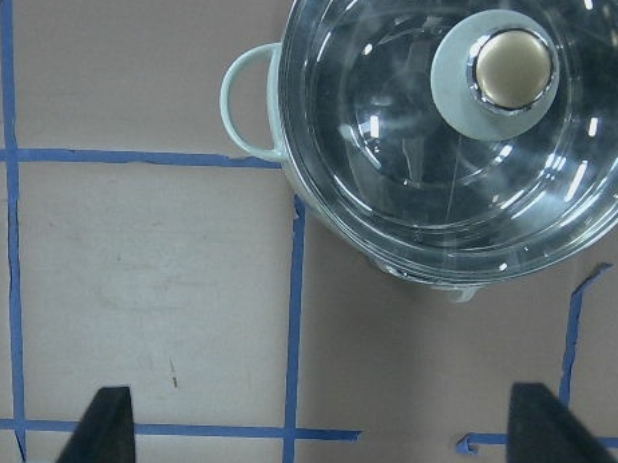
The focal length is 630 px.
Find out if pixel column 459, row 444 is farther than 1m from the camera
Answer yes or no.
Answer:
No.
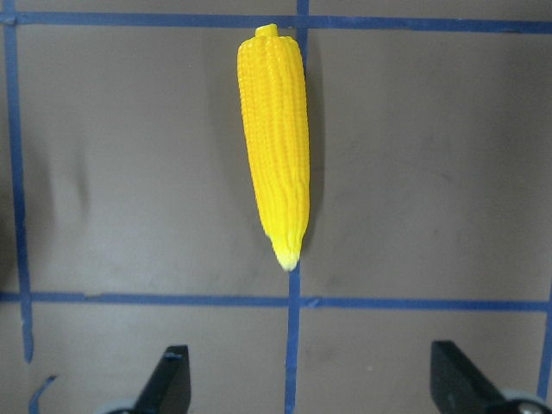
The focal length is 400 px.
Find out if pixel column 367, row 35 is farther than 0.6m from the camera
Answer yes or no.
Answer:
No.
